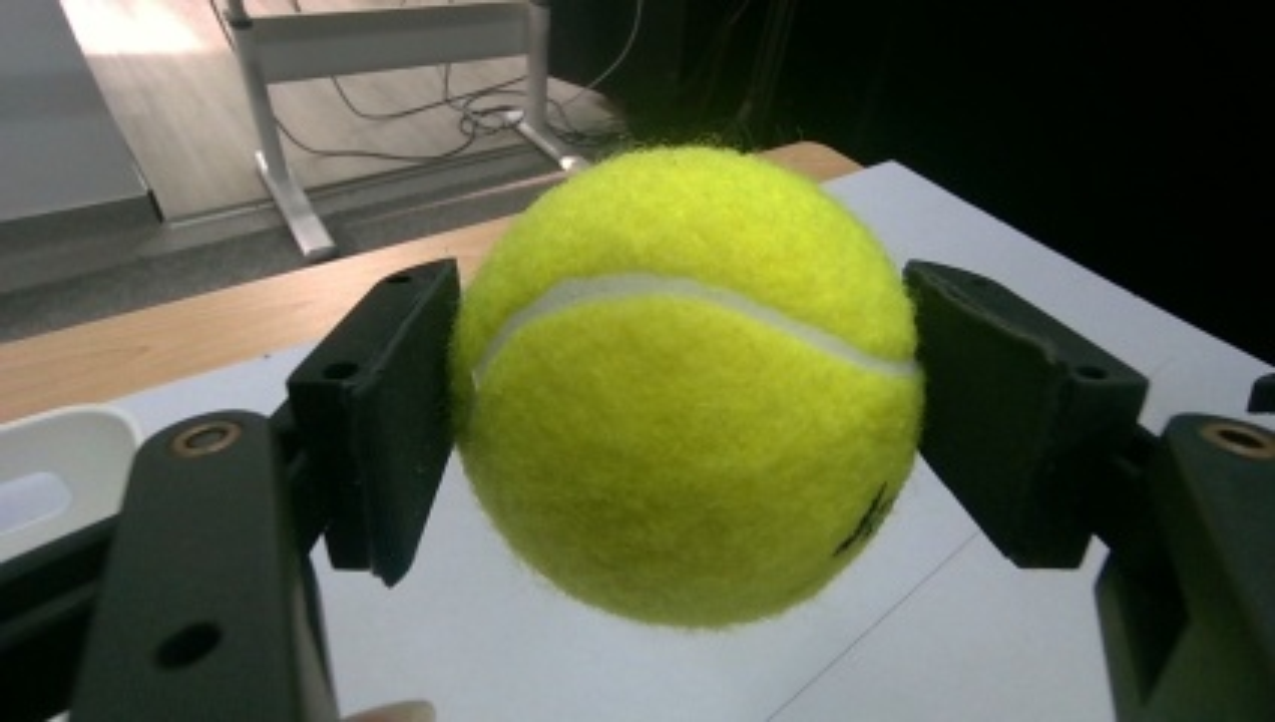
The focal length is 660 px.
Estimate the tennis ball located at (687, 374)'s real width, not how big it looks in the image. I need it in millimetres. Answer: The tennis ball located at (687, 374) has a width of 68 millimetres.
